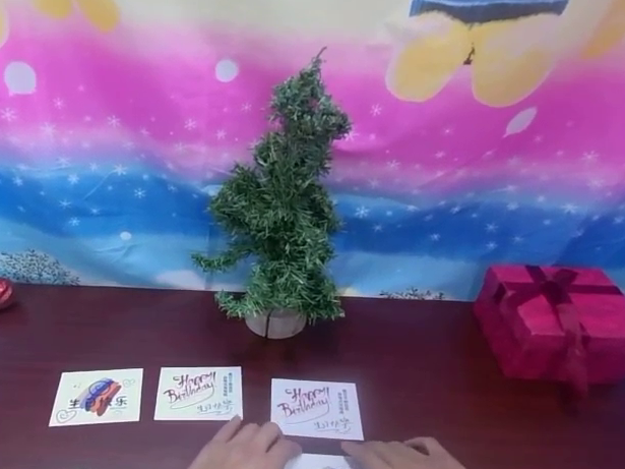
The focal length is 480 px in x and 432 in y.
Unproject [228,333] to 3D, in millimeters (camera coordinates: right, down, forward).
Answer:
(-123, 163, 691)

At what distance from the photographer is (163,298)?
75.3 cm

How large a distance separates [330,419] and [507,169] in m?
0.433

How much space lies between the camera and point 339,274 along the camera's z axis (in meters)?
0.787

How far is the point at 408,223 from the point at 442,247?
9.1 cm

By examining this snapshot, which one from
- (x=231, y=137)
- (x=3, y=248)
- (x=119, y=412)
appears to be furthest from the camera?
(x=3, y=248)

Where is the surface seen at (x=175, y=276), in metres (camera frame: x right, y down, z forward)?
(-0.218, 0.073, 0.739)

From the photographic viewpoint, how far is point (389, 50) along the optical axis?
58.4 centimetres

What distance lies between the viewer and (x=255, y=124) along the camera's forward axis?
625 millimetres

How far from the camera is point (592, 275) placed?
73.7 cm

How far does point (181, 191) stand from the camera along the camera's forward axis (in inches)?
26.65

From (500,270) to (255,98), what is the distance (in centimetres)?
43.6

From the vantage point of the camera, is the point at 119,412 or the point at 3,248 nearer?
the point at 119,412

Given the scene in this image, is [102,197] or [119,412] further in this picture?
[102,197]

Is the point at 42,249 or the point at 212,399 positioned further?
the point at 42,249

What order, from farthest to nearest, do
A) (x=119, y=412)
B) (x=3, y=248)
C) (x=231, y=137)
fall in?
(x=3, y=248), (x=231, y=137), (x=119, y=412)

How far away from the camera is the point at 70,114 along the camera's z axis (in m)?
0.587

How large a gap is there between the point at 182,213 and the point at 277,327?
23.5cm

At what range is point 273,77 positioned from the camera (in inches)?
23.43

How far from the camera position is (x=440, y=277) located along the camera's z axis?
0.804 meters

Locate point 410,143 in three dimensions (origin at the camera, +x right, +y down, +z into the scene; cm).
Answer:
(11.4, -12.0, 62.5)

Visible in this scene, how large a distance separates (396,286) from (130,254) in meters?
0.430

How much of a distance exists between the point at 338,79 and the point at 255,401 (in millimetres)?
453
